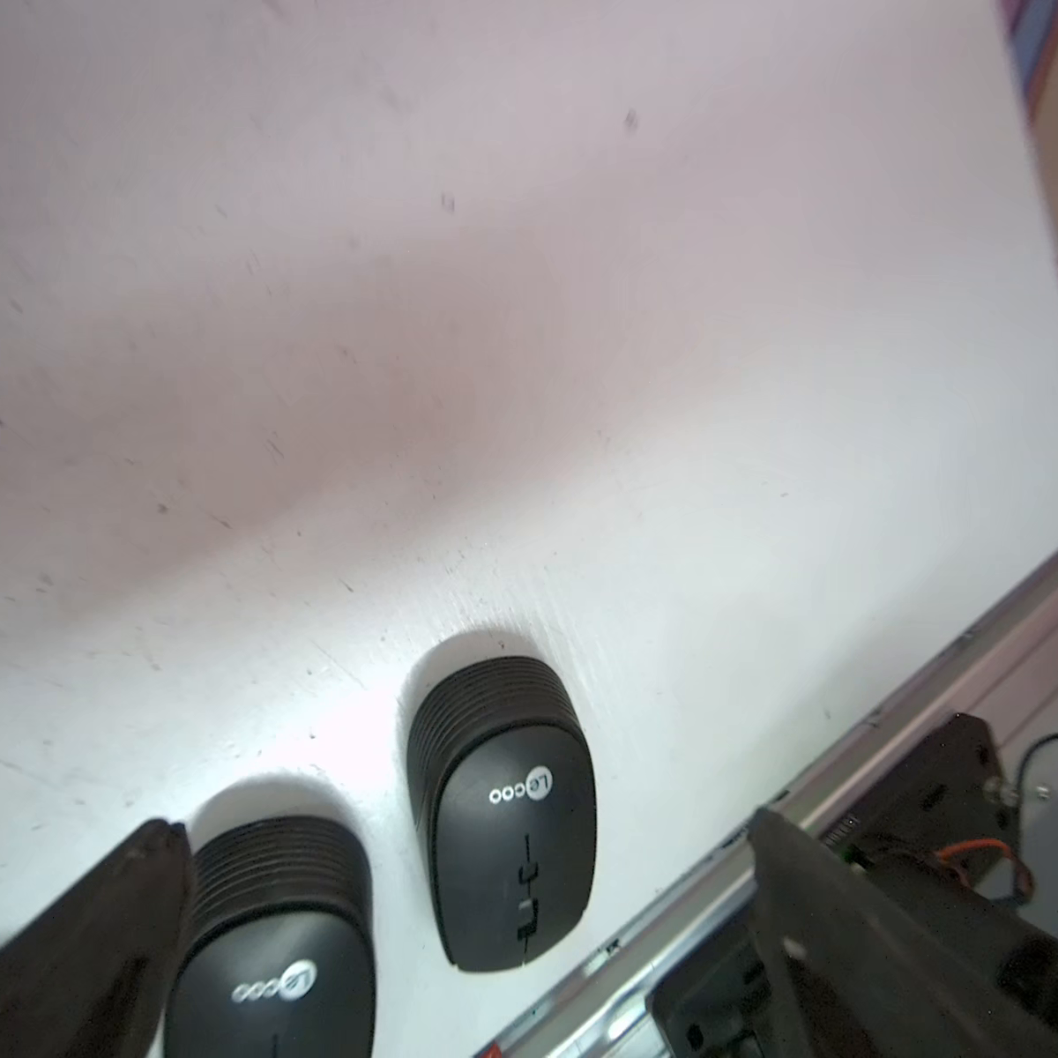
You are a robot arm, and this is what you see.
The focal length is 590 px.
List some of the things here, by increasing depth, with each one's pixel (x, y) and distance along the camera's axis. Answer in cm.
black computer mouse: [279, 962], 16.3 cm
black computer mouse: [502, 785], 18.2 cm

